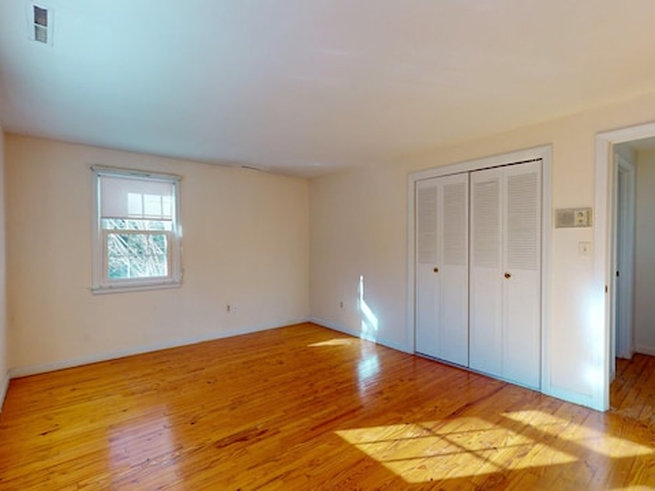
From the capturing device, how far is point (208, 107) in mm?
2622

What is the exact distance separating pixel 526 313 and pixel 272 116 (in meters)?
2.85

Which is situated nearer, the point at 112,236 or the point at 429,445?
the point at 429,445

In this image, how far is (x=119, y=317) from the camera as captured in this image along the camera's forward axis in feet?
12.4

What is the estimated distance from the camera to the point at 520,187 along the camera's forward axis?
11.1 ft

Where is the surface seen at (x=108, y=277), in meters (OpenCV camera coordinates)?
(-2.48, 0.36, 3.71)

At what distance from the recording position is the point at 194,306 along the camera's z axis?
441 cm

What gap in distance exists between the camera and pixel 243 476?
1952 mm

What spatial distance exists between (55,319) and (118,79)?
2.67 m

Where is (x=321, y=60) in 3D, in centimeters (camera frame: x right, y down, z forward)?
(-5, -106, 202)

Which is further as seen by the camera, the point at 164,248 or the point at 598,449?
the point at 164,248

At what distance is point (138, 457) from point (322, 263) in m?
3.76

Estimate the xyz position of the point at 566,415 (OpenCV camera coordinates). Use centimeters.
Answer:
(179, 129, 287)

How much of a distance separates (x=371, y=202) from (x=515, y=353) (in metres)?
2.32

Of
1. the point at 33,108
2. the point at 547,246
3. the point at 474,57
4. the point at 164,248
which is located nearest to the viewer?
the point at 474,57

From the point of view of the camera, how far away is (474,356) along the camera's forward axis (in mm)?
3746

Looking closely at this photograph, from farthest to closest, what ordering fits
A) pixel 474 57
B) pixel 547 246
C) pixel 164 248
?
pixel 164 248
pixel 547 246
pixel 474 57

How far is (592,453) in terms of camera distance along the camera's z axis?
92.9 inches

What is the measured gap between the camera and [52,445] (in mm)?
2111

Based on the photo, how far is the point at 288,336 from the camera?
16.0ft

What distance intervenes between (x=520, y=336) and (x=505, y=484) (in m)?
1.68

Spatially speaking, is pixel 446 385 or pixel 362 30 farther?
pixel 446 385

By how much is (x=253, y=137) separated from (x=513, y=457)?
10.6 feet
